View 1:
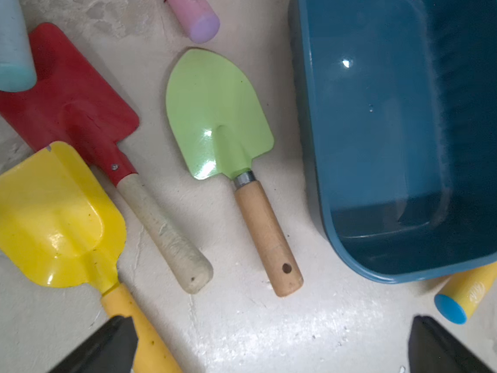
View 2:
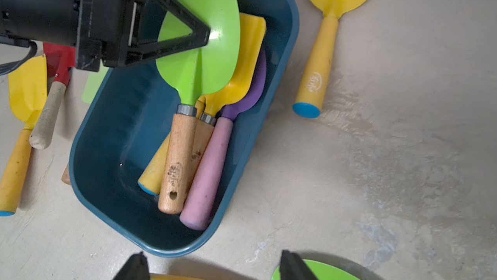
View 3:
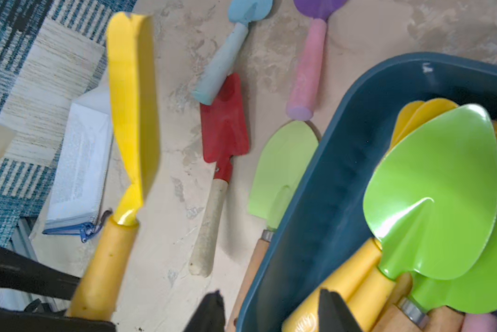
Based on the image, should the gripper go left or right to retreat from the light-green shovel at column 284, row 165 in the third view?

left

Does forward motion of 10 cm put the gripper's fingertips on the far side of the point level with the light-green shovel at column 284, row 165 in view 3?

nope

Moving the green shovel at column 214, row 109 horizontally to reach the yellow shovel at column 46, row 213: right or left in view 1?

left

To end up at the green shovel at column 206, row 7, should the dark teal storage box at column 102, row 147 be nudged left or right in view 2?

right

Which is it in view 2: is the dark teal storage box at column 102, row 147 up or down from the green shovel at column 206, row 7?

down

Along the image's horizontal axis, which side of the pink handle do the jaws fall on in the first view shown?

right

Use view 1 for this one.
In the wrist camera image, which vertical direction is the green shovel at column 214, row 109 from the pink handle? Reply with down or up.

down

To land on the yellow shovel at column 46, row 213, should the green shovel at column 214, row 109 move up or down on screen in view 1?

down

